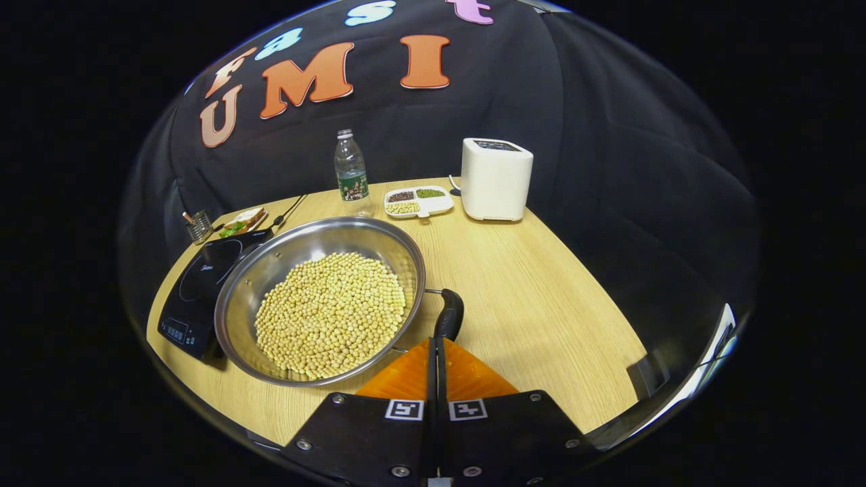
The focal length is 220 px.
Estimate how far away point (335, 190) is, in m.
0.628
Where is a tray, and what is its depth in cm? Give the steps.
Location: (417, 201)
Edges: (384, 205), (451, 199)
Size in the image = √((451 - 384)² + (205 - 199)²) = 67 px
Actual size ≈ 15.2 cm
Depth = focal length · actual size / size in the image = 220 · 15.2 / 67 = 49.9 cm
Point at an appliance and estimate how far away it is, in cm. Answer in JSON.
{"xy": [495, 179], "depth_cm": 35.6}
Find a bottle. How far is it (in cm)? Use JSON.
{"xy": [350, 173], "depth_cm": 36.8}
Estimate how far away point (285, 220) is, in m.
0.474
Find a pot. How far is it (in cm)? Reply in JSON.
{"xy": [323, 307], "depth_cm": 23.3}
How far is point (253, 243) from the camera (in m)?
0.315
